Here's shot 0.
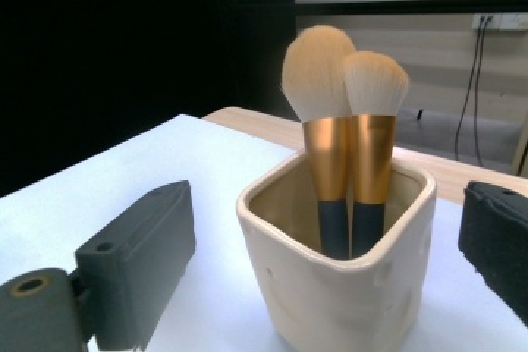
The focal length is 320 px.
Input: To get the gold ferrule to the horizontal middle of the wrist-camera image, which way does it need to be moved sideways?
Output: left
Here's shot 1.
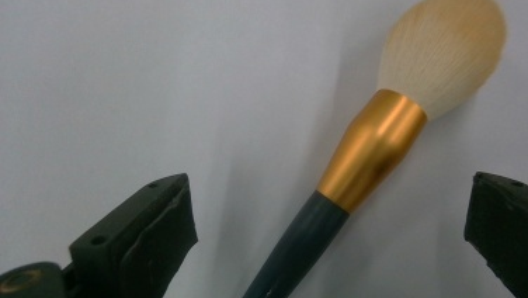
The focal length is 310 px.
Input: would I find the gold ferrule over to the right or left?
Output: right
